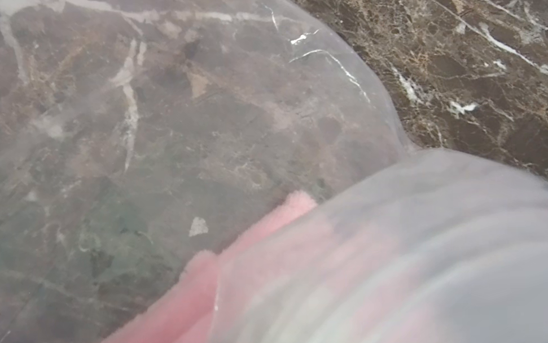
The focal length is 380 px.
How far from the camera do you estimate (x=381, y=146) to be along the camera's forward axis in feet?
0.82

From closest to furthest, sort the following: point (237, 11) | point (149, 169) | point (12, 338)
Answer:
point (12, 338), point (149, 169), point (237, 11)

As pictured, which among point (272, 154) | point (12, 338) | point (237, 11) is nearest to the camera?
point (12, 338)

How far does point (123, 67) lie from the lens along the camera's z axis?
7.31 inches

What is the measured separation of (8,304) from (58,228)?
1.29 inches

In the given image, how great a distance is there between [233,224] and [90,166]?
7.4 cm

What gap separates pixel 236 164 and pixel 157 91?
0.06 meters

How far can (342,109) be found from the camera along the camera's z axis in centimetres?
24.5

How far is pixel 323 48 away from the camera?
25.5 cm

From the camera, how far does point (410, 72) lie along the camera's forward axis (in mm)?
286

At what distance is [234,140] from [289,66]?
6.4 centimetres

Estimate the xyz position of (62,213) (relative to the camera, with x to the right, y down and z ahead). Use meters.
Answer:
(-0.092, 0.017, 0.153)

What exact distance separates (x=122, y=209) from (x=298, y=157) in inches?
3.98

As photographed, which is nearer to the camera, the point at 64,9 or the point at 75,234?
the point at 75,234

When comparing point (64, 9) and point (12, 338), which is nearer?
point (12, 338)

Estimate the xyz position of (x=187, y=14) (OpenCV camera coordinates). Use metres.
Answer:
(-0.052, -0.086, 0.214)

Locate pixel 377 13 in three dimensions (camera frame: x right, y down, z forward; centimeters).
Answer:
(7.3, -10.9, 29.1)

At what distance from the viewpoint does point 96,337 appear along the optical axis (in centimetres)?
14.7

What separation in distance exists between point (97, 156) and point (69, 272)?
0.05m

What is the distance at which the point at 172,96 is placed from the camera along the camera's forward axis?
19.4cm

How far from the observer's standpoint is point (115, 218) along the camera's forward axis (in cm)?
16.3

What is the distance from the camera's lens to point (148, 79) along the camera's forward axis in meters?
0.19

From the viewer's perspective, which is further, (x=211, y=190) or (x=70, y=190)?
(x=211, y=190)
